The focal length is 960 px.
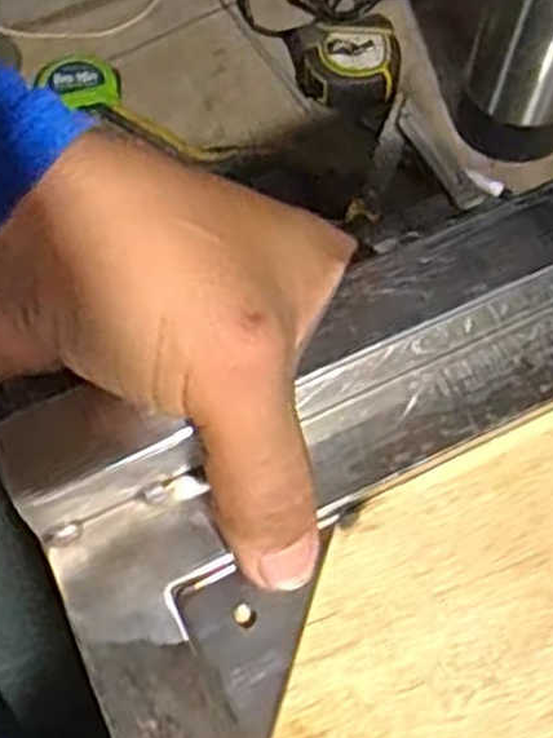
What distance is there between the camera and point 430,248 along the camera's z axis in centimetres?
25.6

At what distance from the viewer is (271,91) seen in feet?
2.634

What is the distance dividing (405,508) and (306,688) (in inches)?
2.03

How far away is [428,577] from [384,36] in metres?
0.607

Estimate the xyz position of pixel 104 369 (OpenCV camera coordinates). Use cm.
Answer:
(-3.9, 0.0, 21.7)

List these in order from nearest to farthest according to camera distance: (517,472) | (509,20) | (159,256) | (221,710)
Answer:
1. (159,256)
2. (221,710)
3. (517,472)
4. (509,20)

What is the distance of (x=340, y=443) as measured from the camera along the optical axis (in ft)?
0.850

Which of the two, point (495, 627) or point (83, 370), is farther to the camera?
point (495, 627)

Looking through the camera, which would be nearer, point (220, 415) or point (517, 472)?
point (220, 415)

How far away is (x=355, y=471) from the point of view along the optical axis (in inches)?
10.06

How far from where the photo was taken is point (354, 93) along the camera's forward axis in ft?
2.501

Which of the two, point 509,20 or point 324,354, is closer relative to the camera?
point 324,354

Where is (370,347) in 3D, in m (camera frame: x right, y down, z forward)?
(0.024, -0.006, 0.243)

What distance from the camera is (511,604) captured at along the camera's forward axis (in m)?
0.249

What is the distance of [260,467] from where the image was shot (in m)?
0.218

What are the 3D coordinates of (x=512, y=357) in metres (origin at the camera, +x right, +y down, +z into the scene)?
(0.065, -0.004, 0.270)

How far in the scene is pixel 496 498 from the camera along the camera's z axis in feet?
0.853

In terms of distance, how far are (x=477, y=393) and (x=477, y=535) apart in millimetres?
38

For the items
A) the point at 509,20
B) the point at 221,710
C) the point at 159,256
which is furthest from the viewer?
the point at 509,20

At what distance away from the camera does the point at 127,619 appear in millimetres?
240

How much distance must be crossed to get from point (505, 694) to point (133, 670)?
8.9 centimetres

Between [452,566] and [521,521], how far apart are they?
0.073 ft

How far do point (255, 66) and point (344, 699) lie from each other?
26.25 inches
